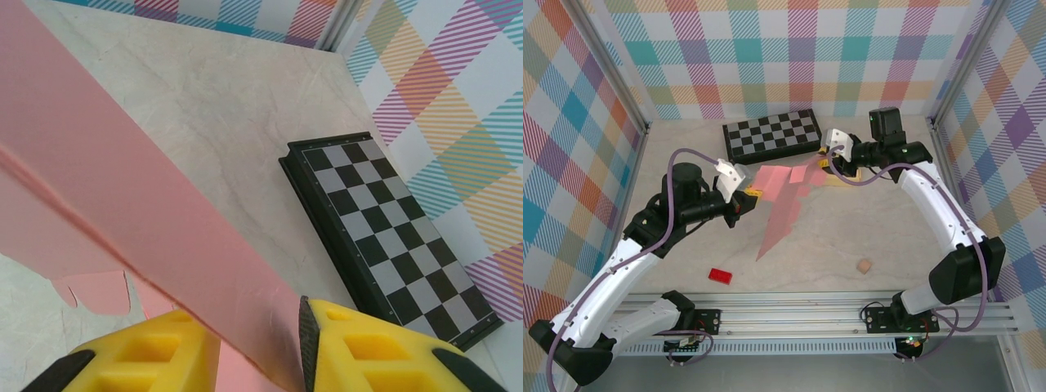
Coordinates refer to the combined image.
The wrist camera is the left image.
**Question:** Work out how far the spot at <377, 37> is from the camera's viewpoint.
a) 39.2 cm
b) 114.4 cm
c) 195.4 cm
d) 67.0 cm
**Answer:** d

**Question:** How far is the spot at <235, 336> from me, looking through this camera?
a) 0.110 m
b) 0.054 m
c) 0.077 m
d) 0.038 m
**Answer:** c

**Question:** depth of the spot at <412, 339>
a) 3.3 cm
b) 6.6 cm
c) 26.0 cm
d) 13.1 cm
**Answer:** b

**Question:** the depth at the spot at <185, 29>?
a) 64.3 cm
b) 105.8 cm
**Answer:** a

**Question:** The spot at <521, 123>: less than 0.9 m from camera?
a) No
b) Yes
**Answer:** b

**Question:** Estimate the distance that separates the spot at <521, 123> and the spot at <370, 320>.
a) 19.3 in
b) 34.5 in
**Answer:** a

